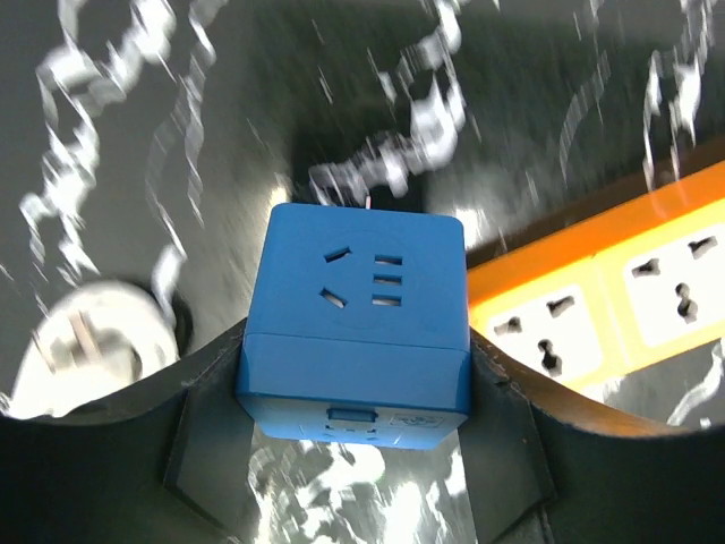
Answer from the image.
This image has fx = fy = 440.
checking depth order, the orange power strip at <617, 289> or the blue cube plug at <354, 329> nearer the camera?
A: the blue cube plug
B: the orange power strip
A

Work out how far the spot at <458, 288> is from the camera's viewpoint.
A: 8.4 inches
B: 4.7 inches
B

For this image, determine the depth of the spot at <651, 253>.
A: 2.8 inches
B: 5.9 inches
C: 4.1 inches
B

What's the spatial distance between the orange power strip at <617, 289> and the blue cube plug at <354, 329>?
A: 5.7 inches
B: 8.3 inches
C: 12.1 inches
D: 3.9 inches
D

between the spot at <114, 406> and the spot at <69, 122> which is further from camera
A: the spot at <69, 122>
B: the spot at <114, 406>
A

